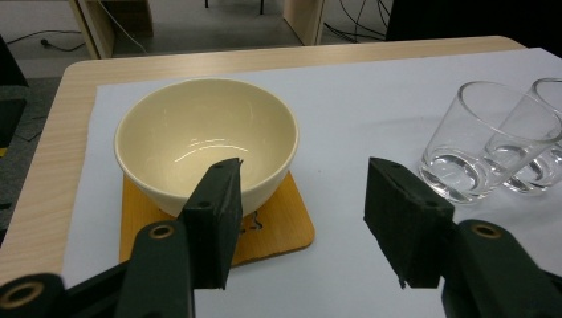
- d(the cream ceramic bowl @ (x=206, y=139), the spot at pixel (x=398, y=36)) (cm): 161.6
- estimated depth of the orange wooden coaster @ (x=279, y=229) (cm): 22.1
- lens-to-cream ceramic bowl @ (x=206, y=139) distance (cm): 25.1
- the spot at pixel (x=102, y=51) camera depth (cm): 146.7
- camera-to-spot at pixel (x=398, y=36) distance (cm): 155.0
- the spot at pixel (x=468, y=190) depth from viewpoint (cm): 24.2
